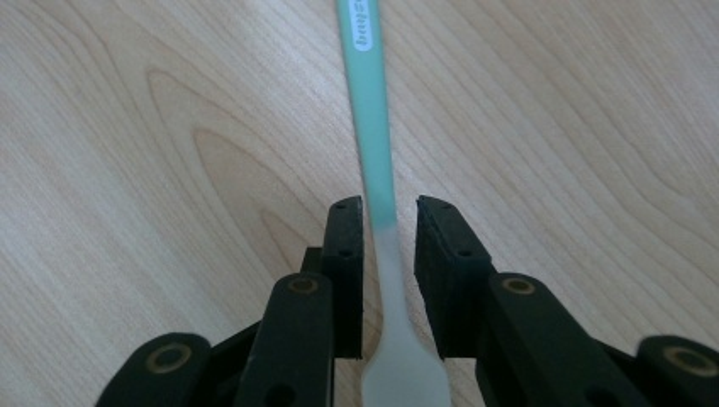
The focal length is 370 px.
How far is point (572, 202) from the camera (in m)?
0.144
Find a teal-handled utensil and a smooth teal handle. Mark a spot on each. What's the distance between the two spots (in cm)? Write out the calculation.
Teal-handled utensil: pixel (406, 380), depth ≈ 13.4 cm
Smooth teal handle: pixel (379, 158), depth ≈ 13.6 cm
Difference in the image plane ≈ 8.2 cm
Depth difference = 13.6 − 13.4 = 0.2 cm
Total distance = √(difference in the image plane² + depth difference²) = √(8.2² + 0.2²) = 8.2 cm
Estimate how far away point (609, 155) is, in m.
0.146
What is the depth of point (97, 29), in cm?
13.4
